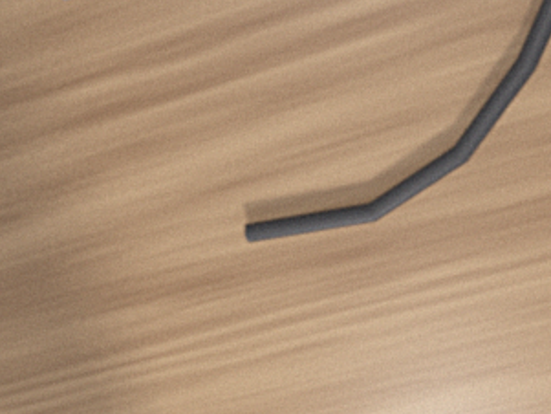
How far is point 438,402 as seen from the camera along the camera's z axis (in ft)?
0.83

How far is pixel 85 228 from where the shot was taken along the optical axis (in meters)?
0.24

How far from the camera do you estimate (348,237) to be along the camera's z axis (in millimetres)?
231

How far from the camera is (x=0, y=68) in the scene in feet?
0.74
